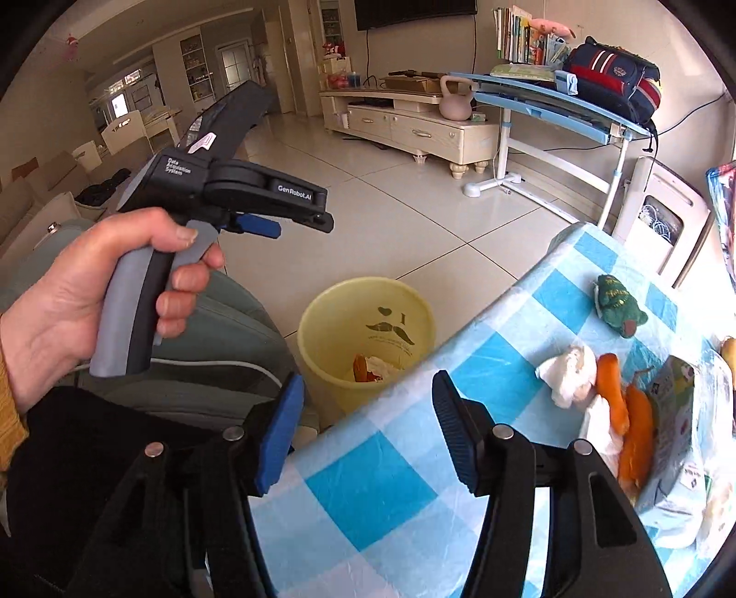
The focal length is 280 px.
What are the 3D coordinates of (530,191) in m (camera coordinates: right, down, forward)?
(0.836, -0.612, 1.205)

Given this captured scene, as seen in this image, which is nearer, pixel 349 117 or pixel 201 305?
pixel 201 305

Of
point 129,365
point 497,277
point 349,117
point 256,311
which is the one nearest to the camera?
point 129,365

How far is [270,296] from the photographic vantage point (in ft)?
2.826

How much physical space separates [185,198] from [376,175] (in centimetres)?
144.0

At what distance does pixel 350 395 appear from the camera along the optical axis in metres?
0.403

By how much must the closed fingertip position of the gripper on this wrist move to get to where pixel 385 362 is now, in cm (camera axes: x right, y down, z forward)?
(3.6, 8.3, 49.3)

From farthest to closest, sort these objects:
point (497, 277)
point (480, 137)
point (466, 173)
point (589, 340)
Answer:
point (466, 173), point (480, 137), point (497, 277), point (589, 340)

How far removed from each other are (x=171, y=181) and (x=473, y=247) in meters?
0.960

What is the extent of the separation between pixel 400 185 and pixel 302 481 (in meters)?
1.367

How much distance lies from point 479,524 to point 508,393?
3.50 inches

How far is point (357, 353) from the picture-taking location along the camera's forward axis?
0.624 meters

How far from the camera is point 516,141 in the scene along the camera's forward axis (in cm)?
103.0

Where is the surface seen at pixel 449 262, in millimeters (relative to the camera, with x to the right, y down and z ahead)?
(261, -151, 889)

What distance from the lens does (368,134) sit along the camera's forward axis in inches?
67.24

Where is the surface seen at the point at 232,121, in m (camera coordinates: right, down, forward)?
(-0.082, -0.113, 0.128)

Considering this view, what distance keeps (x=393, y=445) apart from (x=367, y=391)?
226 millimetres

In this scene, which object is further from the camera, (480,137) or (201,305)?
(480,137)

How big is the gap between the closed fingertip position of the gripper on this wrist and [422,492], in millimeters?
74

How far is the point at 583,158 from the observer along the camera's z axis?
89.6cm

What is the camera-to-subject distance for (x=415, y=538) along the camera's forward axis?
116 mm

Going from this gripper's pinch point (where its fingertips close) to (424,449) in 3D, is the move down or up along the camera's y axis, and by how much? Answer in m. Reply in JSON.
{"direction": "down", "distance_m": 0.047}

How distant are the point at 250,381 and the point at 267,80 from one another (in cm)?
513.7

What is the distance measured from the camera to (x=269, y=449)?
74mm

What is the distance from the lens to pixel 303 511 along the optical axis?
0.129 m

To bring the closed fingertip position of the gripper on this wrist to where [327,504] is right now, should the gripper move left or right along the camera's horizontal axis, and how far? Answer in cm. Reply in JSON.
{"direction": "left", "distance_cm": 2.5}

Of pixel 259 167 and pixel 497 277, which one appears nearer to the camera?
pixel 259 167
